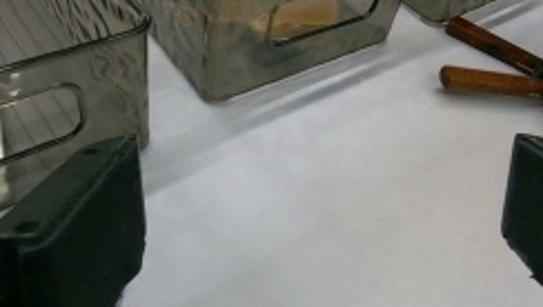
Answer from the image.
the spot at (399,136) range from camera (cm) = 28.1
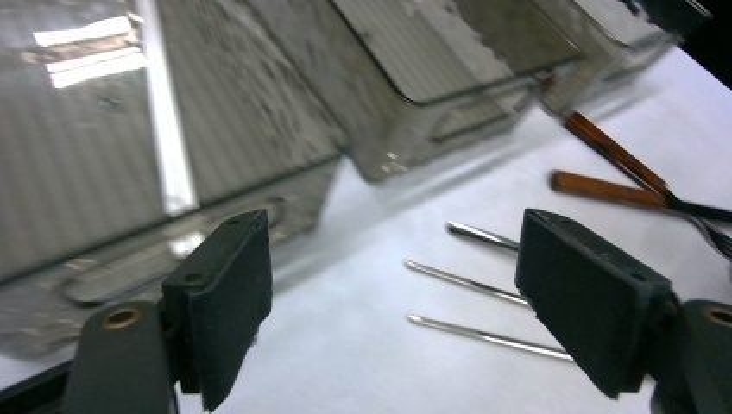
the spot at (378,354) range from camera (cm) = 19.6
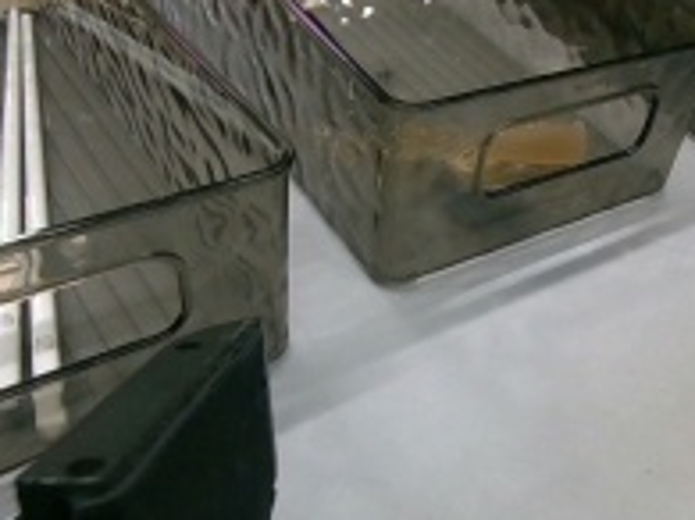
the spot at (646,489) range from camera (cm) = 22.0
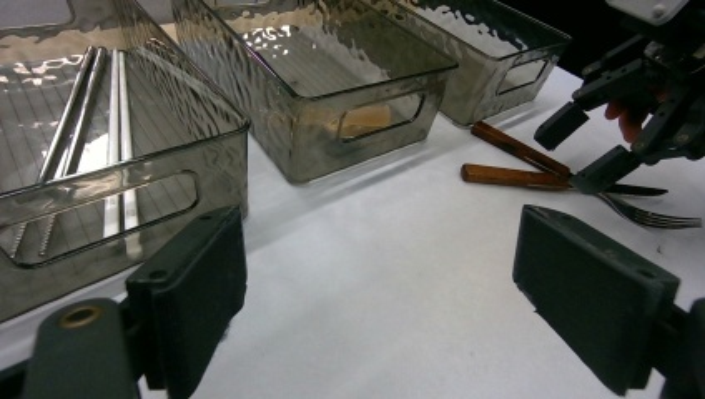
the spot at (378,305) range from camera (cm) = 21.8
